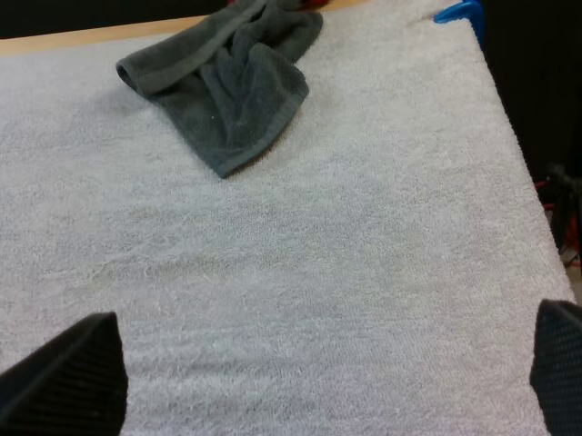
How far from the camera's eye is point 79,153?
0.545 metres

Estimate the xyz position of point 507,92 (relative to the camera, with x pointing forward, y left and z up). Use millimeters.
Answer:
(1008, -380, 243)

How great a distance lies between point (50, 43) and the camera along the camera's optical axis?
70.5 cm

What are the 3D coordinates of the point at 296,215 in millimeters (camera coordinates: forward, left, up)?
(452, 1, 9)

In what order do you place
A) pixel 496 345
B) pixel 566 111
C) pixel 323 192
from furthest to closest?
pixel 566 111 → pixel 323 192 → pixel 496 345

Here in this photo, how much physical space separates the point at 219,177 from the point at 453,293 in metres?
0.228

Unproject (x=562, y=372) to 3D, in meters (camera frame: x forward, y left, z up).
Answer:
(0.094, -0.045, -0.025)

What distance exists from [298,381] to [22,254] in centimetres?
26.3

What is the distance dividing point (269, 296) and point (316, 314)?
0.127 feet

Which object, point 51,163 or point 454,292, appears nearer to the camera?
point 454,292

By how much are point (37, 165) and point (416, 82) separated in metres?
0.380

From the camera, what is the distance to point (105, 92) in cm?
61.3

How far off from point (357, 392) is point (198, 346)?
0.113m

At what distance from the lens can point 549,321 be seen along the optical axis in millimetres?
100

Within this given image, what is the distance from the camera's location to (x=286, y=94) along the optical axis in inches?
21.11

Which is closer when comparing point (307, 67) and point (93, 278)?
point (93, 278)

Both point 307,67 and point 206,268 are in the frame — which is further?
point 307,67

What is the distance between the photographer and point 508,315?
36.8cm

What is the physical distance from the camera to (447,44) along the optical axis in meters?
0.591

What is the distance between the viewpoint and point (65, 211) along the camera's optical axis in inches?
19.32

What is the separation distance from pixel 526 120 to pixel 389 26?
1.783ft

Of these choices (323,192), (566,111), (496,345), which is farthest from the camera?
(566,111)

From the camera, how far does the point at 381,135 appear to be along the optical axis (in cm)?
50.6
